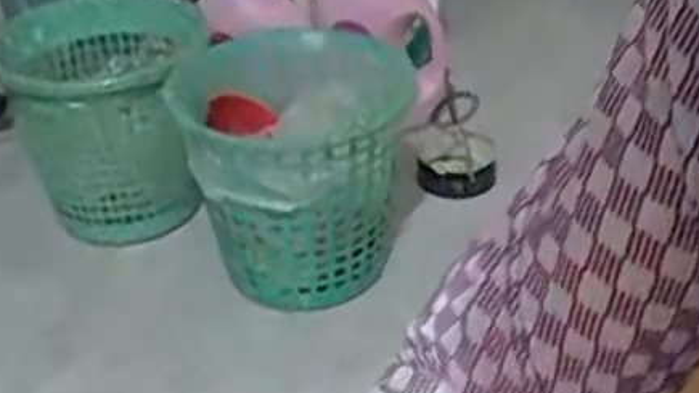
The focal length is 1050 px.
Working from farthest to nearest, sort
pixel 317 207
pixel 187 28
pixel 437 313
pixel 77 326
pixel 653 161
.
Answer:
pixel 187 28 → pixel 77 326 → pixel 317 207 → pixel 437 313 → pixel 653 161

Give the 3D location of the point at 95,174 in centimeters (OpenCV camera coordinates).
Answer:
(-27.2, -2.4, 113.7)

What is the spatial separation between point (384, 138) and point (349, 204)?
7.5cm

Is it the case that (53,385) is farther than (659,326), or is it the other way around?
(53,385)

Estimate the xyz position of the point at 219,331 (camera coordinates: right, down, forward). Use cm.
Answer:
(-13.7, 14.3, 111.8)

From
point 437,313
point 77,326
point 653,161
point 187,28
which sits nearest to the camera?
point 653,161

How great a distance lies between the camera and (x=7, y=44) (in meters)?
1.231

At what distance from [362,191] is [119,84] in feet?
0.956

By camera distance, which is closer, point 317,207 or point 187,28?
point 317,207

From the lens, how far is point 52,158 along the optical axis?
1082 millimetres

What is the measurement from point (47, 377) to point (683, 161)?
902 mm

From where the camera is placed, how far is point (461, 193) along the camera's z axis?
1.274 metres

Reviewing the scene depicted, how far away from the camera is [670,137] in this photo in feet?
0.954

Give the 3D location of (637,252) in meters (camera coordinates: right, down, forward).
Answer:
(0.085, 0.017, 0.307)

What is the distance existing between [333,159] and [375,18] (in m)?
0.378

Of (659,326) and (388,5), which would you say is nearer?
(659,326)

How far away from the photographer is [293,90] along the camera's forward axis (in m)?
1.107

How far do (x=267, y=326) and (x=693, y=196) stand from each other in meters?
0.856

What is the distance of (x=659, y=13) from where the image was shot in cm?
29.4

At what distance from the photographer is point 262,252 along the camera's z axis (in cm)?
105.9

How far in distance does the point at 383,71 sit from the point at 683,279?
85.5cm

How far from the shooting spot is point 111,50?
4.035 feet

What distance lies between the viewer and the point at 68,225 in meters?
1.167
